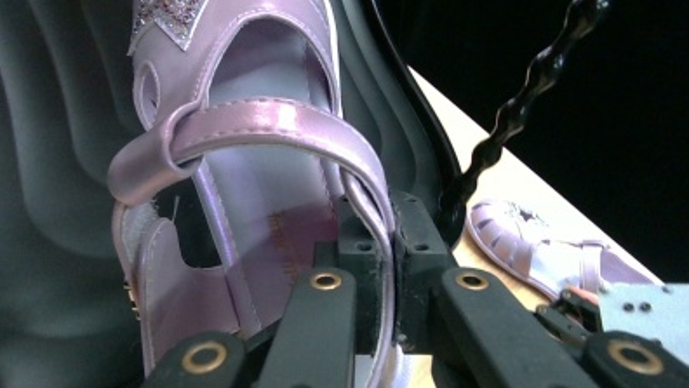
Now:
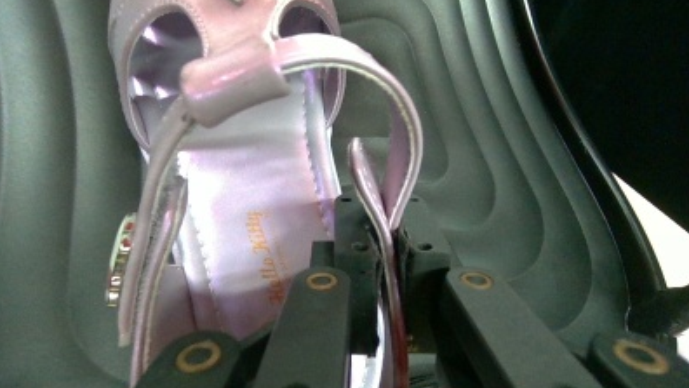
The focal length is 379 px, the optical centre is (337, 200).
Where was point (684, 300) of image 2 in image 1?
[465, 177]
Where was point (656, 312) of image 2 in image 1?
[454, 190]
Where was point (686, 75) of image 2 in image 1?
[530, 34]
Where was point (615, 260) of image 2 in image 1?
[432, 161]
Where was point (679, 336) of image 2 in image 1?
[467, 203]
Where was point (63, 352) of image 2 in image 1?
[35, 244]
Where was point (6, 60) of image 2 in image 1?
out of view
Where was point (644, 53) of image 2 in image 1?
[501, 14]
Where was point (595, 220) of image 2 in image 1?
[419, 135]
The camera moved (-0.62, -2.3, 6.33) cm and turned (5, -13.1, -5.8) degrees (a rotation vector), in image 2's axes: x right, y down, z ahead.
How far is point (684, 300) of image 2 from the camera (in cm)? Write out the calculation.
Same point in image 1: (465, 177)
Lens distortion: small
Without the rotation = (465, 177) rotated by (-5, 13.1, 5.8) degrees = (572, 229)
Parallax in x = 572 - 684 = -112 px
Pixels from centre = 572 - 337 = 235 px
Depth = (focal length × move right - pixels from centre × move ahead) / parallax = (379 × (-0.62) - 235 × 6.33) / (-112) = (-234.98 - 1487.55) / (-112) = -1722.53 / (-112) = 15.4 cm
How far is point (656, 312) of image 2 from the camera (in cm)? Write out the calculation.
Same point in image 1: (454, 190)
Lens distortion: small
Without the rotation = (454, 190) rotated by (-5, 13.1, 5.8) degrees = (557, 242)
Parallax in x = 557 - 656 = -99 px
Pixels from centre = 557 - 337 = 220 px
Depth = (focal length × move right - pixels from centre × move ahead) / parallax = (379 × (-0.62) - 220 × 6.33) / (-99) = (-234.98 - 1392.6) / (-99) = -1627.58 / (-99) = 16.4 cm
